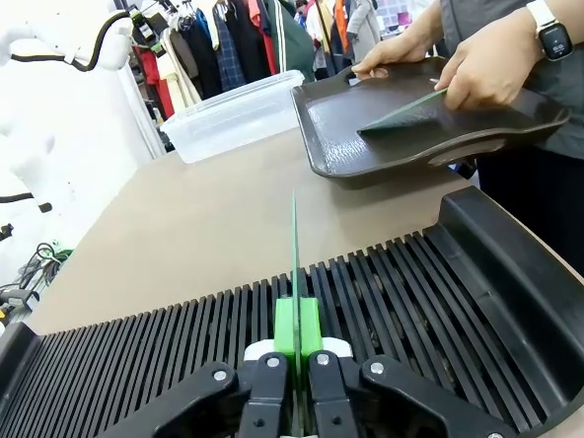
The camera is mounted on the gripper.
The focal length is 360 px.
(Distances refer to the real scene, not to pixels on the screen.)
Tell me how far it is between point x=249, y=91 and point x=574, y=323. A rough figure will do.
roughly 829 mm
What's the range from the camera to point x=367, y=243? A rough figure will do.
roughly 310 mm
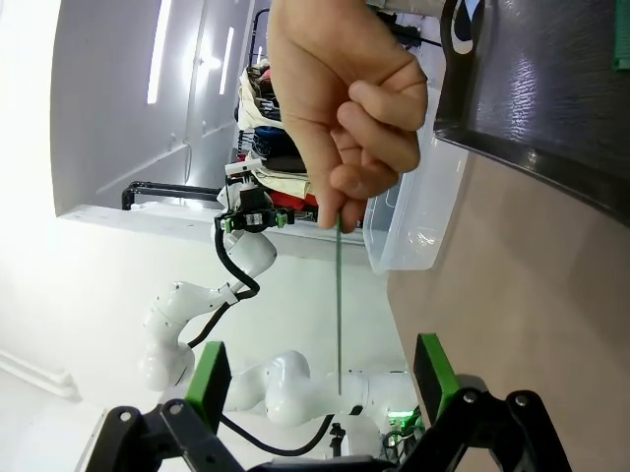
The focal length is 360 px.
Tell me how far it is between point x=220, y=327 and point x=198, y=255. A rough figure will do.
roughly 502 mm
What's the range from the camera to point x=128, y=354? A rough figure will do.
roughly 2202 mm
